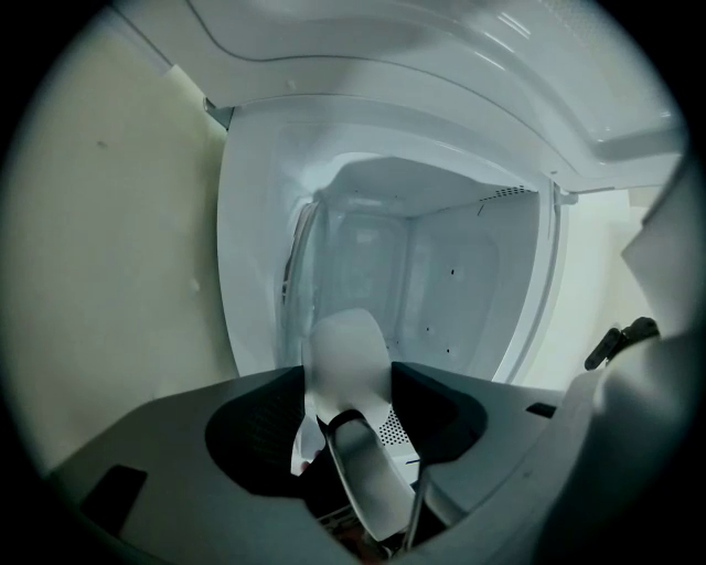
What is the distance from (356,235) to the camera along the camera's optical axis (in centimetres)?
31.7

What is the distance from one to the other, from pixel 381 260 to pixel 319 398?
282mm

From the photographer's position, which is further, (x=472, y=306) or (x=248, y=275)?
(x=472, y=306)

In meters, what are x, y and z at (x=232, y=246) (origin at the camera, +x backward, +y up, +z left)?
(-0.070, 0.017, 0.059)

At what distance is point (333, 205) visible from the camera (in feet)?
0.889

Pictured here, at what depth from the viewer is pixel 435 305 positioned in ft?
0.833

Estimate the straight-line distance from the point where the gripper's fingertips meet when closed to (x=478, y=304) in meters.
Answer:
0.135

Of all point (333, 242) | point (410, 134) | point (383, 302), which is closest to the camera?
point (410, 134)

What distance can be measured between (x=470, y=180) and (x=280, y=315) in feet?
0.552

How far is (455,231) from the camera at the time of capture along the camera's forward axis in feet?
0.623

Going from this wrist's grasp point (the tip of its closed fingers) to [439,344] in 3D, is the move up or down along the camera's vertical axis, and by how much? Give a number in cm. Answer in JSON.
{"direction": "down", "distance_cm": 4.4}

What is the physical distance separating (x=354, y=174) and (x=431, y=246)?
170mm

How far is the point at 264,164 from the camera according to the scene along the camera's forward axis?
0.209 feet

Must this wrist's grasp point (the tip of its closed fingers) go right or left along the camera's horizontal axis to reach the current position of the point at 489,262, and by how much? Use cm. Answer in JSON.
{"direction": "right", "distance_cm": 12.4}

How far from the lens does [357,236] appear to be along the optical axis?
31.8cm

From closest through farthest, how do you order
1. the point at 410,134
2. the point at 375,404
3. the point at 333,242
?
1. the point at 410,134
2. the point at 375,404
3. the point at 333,242

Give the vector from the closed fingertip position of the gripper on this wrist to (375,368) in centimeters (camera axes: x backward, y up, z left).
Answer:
(2.0, 0.3, -0.5)

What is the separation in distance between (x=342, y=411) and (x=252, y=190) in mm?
128

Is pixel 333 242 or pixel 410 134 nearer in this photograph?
pixel 410 134

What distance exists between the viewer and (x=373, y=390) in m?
0.085

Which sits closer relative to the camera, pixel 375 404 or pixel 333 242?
pixel 375 404

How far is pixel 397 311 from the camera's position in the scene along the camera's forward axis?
1.180 ft

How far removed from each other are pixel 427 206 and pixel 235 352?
273 millimetres

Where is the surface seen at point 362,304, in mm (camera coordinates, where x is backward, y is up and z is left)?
(-348, -47, -21)

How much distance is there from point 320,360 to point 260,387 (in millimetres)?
36

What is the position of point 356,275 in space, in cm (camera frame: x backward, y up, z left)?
(-33.4, 1.3, -0.9)

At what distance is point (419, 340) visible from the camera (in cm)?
29.0
